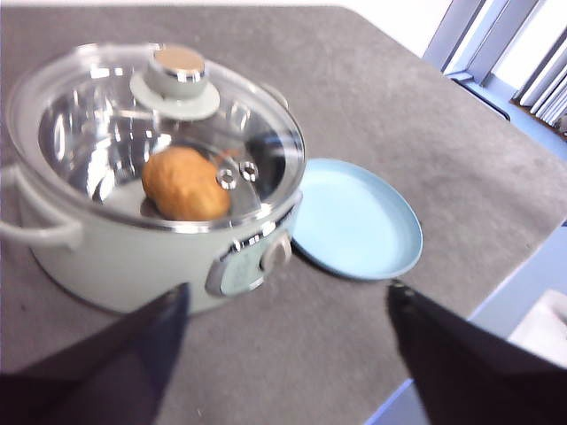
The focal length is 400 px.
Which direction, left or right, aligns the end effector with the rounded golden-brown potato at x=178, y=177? left
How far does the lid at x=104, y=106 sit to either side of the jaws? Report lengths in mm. 177 mm to the left
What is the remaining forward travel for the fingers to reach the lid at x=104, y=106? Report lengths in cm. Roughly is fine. 28 cm
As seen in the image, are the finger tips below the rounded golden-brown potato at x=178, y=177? yes
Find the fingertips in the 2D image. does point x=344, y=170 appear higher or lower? higher
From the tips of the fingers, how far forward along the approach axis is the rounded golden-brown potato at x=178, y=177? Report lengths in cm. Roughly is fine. 23 cm
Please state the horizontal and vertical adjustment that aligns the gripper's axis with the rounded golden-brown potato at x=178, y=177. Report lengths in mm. 99 mm to the left, then 24 mm down
